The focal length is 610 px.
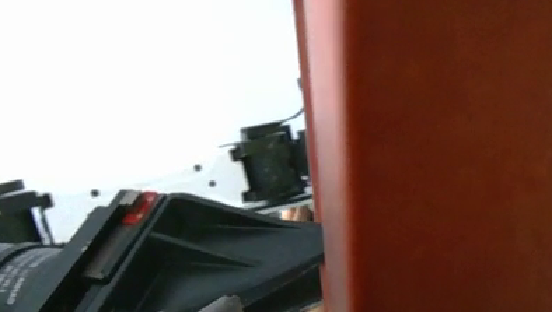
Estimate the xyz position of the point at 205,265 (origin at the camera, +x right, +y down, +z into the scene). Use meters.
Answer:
(-0.028, 0.046, 0.259)

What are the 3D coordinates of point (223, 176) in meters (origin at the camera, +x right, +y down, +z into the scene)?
(-0.053, 0.024, 0.681)

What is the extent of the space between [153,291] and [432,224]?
0.712ft

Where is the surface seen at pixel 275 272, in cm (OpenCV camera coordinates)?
(0.0, 4.7, 24.6)

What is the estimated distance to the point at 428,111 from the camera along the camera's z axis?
47mm

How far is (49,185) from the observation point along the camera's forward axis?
60.1 cm

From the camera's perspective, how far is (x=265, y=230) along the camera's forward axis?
0.265 m

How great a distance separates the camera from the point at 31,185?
59.1cm

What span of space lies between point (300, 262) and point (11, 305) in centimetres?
11.7

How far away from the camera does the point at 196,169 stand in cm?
67.6

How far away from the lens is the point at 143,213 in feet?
0.895

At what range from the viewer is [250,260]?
9.90 inches

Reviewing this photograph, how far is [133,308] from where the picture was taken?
248mm

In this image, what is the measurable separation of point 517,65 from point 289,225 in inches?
8.77

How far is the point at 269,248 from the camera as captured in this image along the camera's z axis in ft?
0.839
